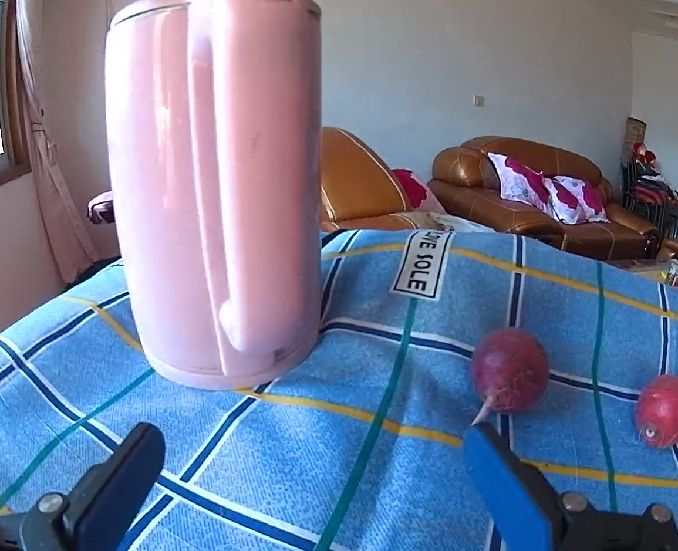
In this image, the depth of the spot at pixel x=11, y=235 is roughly one hundred twenty-two centimetres.
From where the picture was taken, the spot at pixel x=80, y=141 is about one hundred sixty-three centimetres away.
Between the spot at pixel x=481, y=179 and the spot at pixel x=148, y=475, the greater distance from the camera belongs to the spot at pixel x=481, y=179.
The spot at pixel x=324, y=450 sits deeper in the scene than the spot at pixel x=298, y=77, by seven centimetres.
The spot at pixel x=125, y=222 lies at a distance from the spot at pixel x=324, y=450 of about sixteen centimetres.
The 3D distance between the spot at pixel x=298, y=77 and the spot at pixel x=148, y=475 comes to thirteen centimetres.
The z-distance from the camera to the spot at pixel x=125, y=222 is seventeen centimetres.
